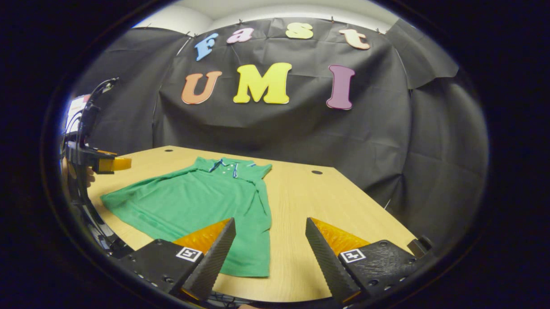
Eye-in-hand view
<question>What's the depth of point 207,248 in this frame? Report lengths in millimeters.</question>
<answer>Roughly 75 mm.</answer>
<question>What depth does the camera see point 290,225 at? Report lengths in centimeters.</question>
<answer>Roughly 27 cm.</answer>
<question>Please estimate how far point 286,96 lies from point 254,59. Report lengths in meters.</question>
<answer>Roughly 0.40 m.</answer>
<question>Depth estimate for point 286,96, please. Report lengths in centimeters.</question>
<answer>Roughly 76 cm.</answer>
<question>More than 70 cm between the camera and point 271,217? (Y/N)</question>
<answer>N.</answer>
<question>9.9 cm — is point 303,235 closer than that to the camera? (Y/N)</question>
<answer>N.</answer>
